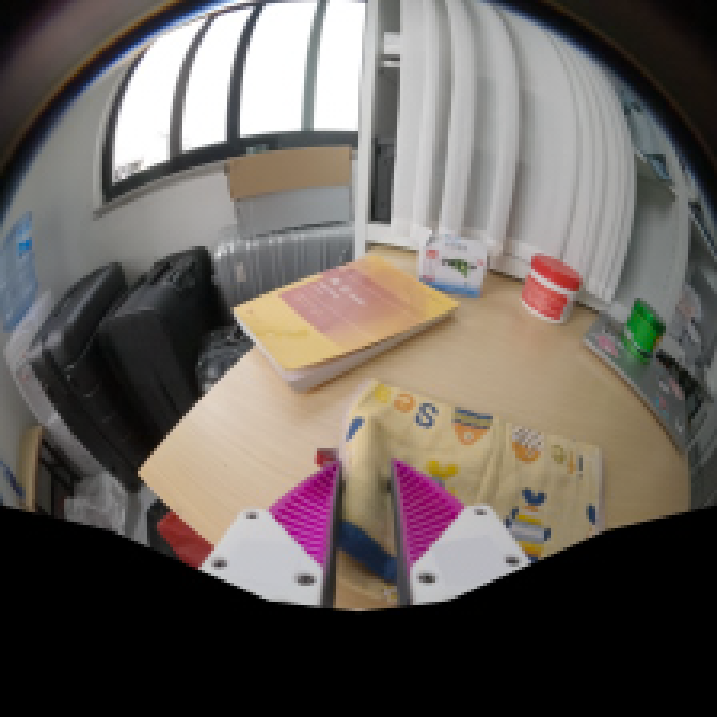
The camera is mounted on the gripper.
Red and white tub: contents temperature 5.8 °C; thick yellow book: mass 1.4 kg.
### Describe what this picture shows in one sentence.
A gripper with magenta ribbed fingers is at a patterned yellow cloth on a light wooden table, with a thick book, a red and white tub and a green container on the table and suitcases standing by the wall.

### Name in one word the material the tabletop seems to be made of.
Wood

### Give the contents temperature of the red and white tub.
The contents temperature of the red and white tub is 5.8 °C.

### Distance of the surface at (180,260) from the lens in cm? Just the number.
68.7

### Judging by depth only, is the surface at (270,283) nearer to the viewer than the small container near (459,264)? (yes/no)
No.

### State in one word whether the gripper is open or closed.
Open

